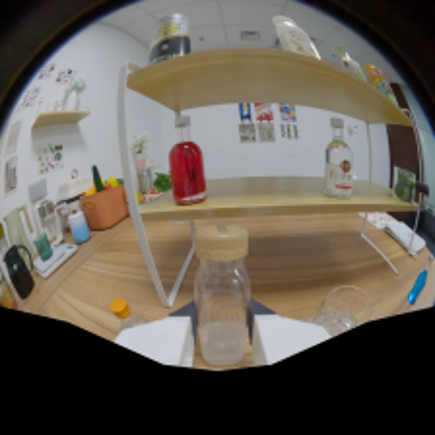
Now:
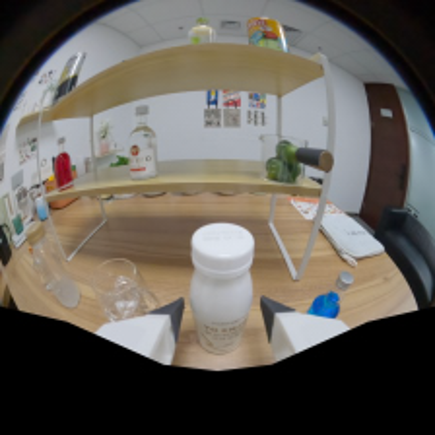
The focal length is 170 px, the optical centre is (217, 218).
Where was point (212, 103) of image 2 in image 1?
[246, 118]
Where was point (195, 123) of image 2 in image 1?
[230, 139]
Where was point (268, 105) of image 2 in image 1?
[299, 118]
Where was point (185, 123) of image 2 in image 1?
[220, 139]
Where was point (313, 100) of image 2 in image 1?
hidden
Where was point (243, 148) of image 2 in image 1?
[280, 163]
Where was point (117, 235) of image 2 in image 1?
hidden
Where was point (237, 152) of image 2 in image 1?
[274, 167]
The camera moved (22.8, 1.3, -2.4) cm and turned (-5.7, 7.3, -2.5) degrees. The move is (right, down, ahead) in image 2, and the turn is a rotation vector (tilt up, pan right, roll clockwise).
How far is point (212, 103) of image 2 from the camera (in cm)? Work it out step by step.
In image 1: (246, 118)
Lens distortion: too large to triangulate
Depth ≈ 161.7 cm
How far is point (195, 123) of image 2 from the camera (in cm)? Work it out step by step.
In image 1: (230, 139)
Lens distortion: too large to triangulate
Depth ≈ 173.0 cm
